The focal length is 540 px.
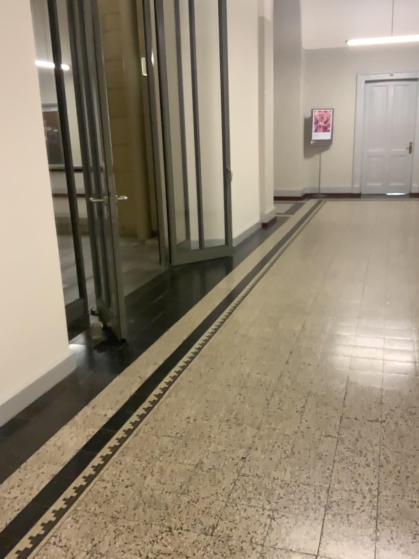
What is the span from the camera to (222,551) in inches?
78.5

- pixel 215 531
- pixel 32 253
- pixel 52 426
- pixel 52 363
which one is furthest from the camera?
pixel 52 363

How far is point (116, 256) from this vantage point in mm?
3870

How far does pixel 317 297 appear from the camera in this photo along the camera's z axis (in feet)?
15.9

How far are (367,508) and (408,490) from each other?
22cm

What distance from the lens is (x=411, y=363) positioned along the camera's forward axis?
3.47m

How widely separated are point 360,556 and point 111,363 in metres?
2.15

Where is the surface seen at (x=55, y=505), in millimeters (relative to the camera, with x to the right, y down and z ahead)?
(-644, 944, 2282)

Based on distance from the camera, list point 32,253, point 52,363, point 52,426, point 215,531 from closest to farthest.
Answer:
point 215,531, point 52,426, point 32,253, point 52,363

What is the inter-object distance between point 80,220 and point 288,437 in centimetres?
260

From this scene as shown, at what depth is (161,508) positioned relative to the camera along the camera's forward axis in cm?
224

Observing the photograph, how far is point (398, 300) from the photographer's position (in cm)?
470

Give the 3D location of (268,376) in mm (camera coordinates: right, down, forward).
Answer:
(370, 603, 3387)

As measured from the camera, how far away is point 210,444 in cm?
267

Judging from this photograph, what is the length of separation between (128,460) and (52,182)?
8.61ft

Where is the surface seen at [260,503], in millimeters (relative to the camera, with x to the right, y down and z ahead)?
(213, 923, 2239)

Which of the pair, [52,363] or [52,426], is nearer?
[52,426]

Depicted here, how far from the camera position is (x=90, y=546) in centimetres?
205

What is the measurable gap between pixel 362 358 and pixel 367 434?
950 mm

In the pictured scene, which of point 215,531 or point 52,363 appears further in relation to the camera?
point 52,363

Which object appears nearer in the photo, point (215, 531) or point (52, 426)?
point (215, 531)

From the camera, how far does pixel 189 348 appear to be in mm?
3873

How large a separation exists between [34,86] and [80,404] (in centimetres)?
181
